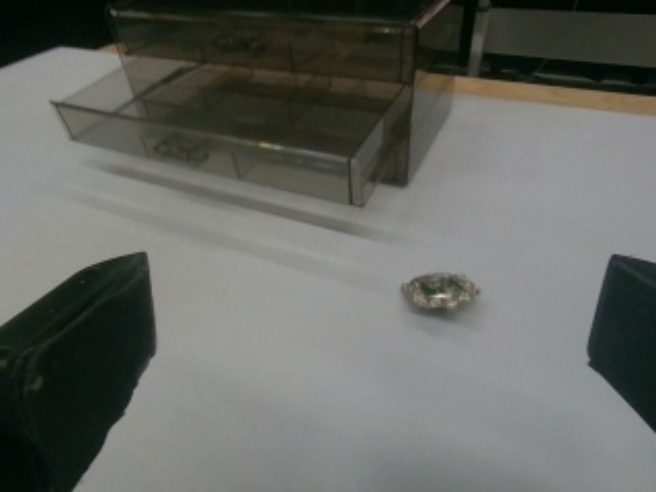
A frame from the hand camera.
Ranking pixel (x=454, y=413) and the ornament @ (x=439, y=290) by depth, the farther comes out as the ornament @ (x=439, y=290).
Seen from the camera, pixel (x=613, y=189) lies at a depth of 29.3 cm.
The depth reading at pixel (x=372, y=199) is 29.9 cm.
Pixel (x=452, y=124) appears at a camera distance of 37.7 cm.
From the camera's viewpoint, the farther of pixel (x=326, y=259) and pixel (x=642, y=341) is pixel (x=326, y=259).
